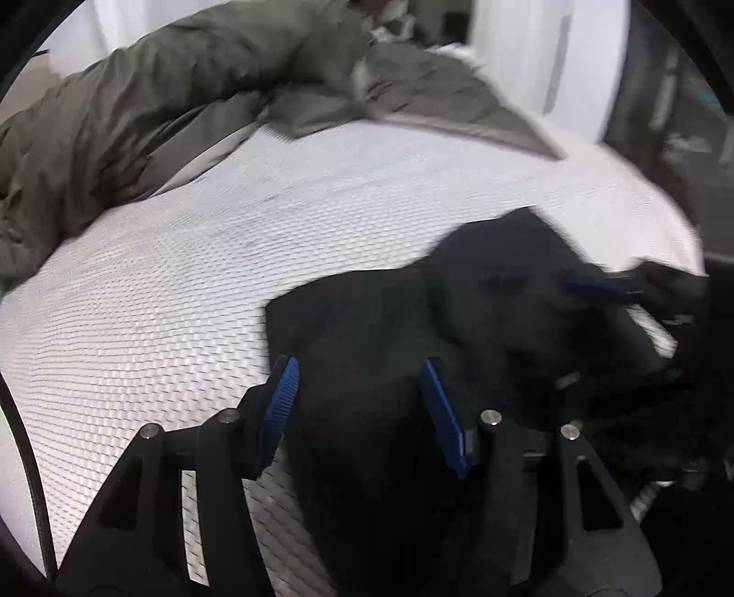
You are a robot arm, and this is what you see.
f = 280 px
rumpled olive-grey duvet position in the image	(x=161, y=115)
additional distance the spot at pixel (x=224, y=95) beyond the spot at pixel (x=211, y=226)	0.158 m
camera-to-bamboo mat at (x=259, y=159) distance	can't see any bamboo mat
